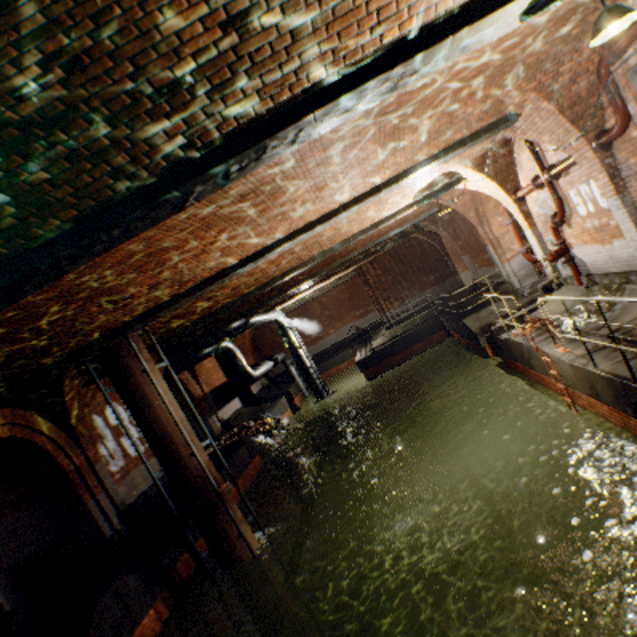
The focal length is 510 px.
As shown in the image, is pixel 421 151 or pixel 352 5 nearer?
pixel 352 5

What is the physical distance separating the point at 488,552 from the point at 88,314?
1198 cm

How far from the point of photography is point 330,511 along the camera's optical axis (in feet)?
73.5

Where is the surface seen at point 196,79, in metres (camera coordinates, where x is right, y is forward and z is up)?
(-0.77, 3.49, 1.55)

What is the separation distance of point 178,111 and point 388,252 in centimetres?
2557

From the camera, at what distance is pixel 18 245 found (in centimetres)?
430

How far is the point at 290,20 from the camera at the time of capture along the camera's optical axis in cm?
336

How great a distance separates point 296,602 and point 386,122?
48.4 ft

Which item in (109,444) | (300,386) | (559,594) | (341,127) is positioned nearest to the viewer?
(341,127)

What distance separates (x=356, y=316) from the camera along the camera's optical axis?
3898 centimetres

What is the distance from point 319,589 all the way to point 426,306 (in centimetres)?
1650

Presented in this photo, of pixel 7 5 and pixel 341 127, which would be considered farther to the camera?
pixel 341 127

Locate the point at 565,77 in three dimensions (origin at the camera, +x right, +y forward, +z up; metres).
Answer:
(3.91, 7.75, 3.78)

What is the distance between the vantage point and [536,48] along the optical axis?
6.99 m

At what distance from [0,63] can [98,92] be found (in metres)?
0.54

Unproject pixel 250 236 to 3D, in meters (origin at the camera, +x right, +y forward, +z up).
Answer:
(-1.06, 8.62, 1.34)

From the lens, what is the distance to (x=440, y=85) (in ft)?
21.8

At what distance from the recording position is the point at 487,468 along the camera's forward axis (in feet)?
60.7

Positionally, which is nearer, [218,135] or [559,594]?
[218,135]

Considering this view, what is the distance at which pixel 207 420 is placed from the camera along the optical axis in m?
24.5

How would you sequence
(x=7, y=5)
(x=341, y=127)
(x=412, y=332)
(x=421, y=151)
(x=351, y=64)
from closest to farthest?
(x=7, y=5) < (x=351, y=64) < (x=341, y=127) < (x=421, y=151) < (x=412, y=332)

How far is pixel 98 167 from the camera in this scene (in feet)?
12.7

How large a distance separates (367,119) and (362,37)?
2745 mm
